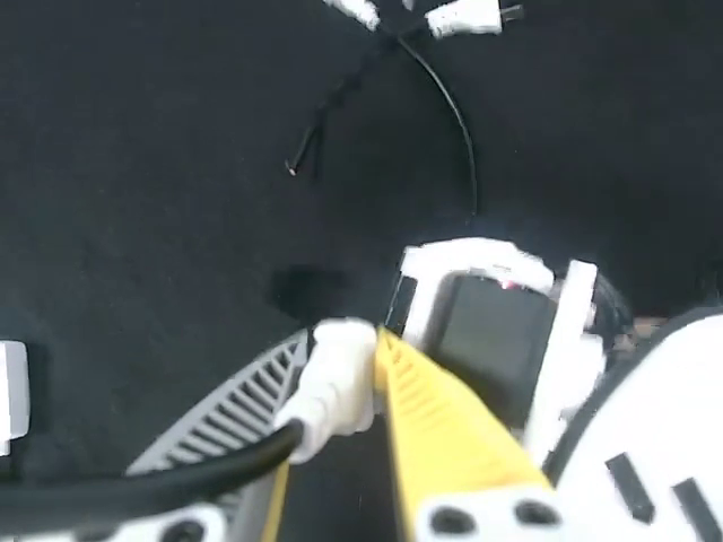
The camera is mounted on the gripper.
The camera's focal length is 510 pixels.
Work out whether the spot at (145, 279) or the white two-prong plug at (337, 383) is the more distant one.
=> The spot at (145, 279).
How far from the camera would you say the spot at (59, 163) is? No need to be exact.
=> 27 centimetres.
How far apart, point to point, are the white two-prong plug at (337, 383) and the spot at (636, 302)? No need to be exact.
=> 22 centimetres.
